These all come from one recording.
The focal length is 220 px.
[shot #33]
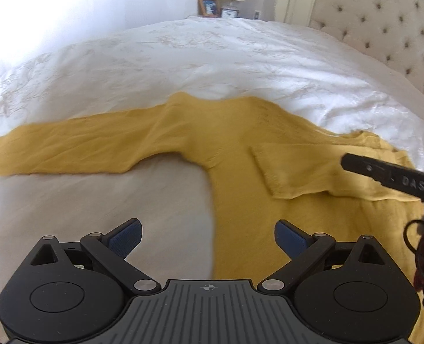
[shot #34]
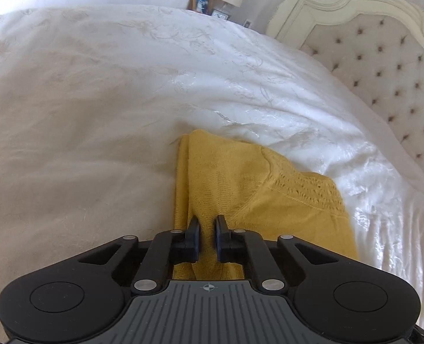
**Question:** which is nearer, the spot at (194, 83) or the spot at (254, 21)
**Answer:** The spot at (194, 83)

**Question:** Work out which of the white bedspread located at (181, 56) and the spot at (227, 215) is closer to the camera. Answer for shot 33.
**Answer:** The spot at (227, 215)

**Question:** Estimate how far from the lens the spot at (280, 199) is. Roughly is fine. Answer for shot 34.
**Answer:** 7in

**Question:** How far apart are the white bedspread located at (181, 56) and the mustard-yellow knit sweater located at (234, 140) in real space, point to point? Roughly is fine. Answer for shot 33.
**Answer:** 11in

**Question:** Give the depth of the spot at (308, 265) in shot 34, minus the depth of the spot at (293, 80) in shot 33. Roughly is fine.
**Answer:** -14in

